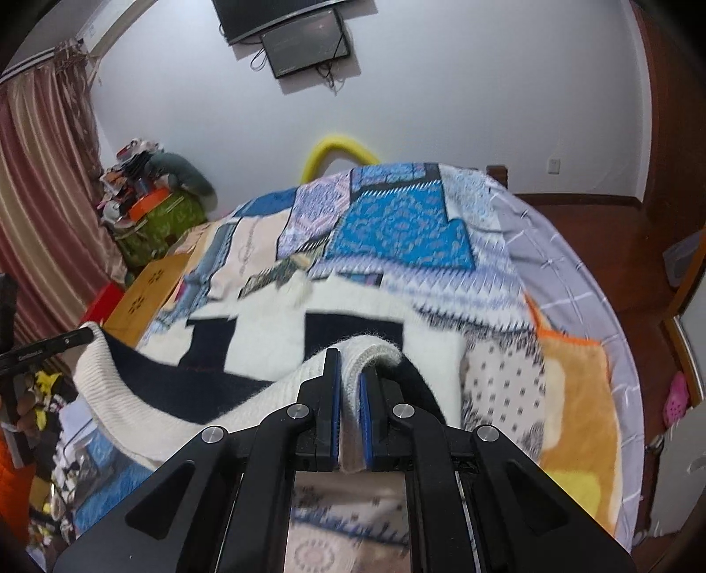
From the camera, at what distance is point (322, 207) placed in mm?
640

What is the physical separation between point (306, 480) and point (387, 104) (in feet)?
4.729

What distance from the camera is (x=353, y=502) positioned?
15.9 centimetres

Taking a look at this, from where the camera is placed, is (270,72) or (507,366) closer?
(507,366)

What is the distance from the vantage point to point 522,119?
0.986m

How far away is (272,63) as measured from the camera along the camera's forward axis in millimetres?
933

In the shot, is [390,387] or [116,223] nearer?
[390,387]

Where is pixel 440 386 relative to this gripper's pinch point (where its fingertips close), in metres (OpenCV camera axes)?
(0.081, 0.044, 0.087)

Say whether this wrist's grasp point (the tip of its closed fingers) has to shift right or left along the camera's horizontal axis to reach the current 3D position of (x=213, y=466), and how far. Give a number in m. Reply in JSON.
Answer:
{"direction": "left", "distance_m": 0.034}

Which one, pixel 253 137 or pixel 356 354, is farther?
pixel 253 137

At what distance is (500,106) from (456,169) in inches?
35.53

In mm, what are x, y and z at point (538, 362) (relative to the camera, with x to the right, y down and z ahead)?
(229, 83, 257)

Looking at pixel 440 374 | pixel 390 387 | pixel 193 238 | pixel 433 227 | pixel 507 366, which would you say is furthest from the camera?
pixel 193 238

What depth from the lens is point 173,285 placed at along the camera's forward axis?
0.719m

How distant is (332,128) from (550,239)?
1215 millimetres

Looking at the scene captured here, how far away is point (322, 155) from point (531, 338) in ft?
4.474

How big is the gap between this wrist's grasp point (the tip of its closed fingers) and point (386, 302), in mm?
180

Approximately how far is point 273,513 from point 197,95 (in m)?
1.816

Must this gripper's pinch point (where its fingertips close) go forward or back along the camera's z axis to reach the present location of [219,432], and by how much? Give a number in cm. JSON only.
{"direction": "back", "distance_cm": 6.3}

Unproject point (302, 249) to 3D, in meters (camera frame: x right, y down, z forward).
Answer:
(-0.086, -0.089, 0.551)

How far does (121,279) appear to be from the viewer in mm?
1375

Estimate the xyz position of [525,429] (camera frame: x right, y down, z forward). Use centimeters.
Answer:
(19.4, 14.7, 21.8)

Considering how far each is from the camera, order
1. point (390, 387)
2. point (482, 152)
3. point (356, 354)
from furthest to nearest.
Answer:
point (482, 152) → point (356, 354) → point (390, 387)

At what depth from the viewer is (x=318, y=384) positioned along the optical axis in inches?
3.72

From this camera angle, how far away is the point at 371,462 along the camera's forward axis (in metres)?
0.066

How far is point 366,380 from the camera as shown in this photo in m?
0.099

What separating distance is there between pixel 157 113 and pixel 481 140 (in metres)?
1.978
